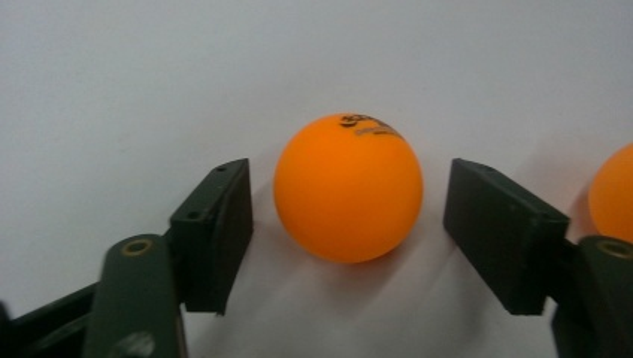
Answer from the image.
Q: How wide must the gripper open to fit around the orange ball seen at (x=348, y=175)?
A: Approximately 3.8 centimeters.
